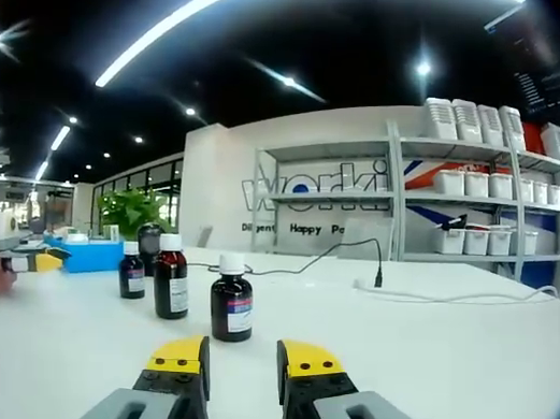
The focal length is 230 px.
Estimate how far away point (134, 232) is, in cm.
84.1
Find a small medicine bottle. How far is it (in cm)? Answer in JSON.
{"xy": [171, 263], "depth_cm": 27.9}
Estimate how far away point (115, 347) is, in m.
0.18
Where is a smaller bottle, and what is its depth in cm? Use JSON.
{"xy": [231, 292], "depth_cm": 23.1}
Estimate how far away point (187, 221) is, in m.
3.64
